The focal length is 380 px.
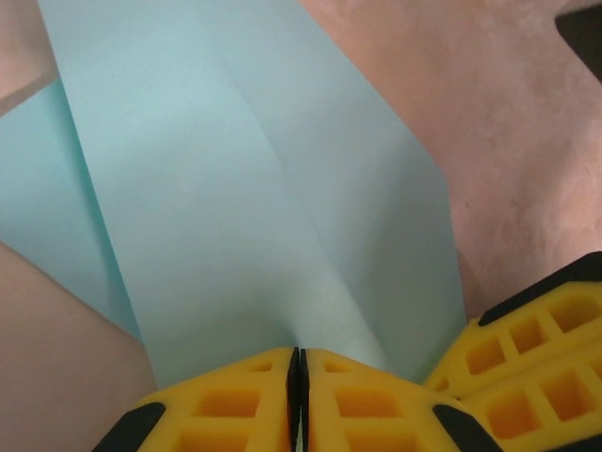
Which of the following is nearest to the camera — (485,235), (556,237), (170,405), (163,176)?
(170,405)

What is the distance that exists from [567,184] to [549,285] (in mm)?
89

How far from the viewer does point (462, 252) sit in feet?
0.426

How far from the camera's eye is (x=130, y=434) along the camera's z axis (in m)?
0.055

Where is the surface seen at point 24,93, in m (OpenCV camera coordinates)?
(-0.055, -0.027, 0.074)

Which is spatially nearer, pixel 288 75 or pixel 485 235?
pixel 288 75

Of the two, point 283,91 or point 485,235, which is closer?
point 283,91

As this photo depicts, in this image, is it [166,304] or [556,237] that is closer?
[166,304]

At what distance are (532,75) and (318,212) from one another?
12.8 cm

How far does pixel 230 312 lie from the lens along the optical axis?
86 mm

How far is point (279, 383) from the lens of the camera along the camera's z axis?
71 millimetres

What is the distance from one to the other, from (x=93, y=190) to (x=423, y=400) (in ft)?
0.249

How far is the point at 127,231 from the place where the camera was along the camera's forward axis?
7.9cm

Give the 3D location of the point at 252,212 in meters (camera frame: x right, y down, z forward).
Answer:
(-0.012, -0.003, 0.092)

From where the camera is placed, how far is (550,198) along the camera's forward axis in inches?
6.28

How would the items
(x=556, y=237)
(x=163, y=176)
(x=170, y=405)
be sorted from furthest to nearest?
1. (x=556, y=237)
2. (x=163, y=176)
3. (x=170, y=405)

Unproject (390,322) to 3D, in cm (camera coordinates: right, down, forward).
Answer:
(2.6, 2.8, 11.0)

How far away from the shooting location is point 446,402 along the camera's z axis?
65 mm

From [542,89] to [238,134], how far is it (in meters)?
0.145

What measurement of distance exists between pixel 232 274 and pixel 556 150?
0.157m

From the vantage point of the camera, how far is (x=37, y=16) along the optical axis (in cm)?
7.6

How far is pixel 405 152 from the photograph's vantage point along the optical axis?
12.2 centimetres

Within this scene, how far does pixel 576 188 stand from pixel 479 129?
6.8 centimetres
